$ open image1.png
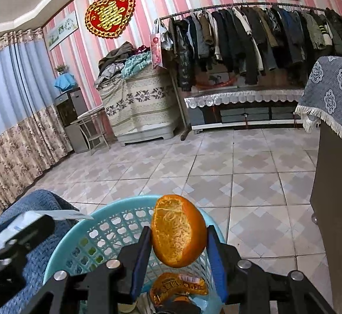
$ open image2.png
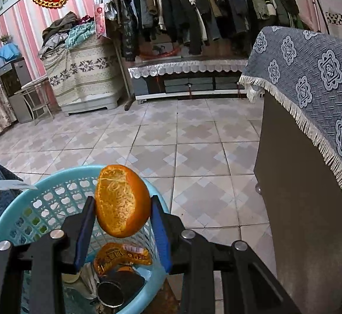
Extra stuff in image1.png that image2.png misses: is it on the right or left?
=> left
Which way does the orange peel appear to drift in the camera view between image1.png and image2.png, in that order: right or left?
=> left
